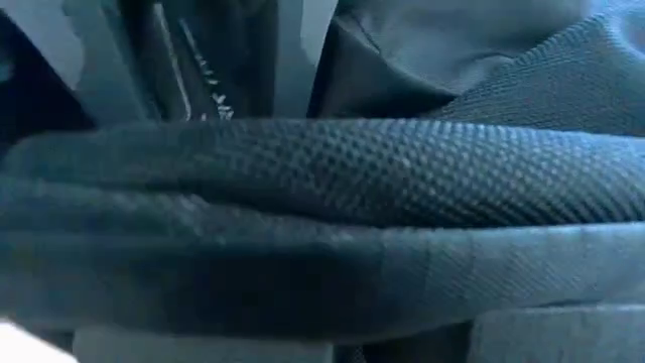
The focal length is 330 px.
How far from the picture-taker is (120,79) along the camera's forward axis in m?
0.081

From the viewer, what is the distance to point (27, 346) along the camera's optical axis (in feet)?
0.320

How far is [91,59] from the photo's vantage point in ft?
0.246

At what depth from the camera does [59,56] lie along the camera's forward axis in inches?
2.94

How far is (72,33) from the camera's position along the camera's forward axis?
0.237ft

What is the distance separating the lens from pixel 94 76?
77 millimetres

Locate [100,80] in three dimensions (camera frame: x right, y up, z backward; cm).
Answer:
(-5.3, 2.5, -7.8)

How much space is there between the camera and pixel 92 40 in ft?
0.241

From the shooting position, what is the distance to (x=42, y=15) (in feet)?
0.225

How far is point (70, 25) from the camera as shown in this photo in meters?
0.071
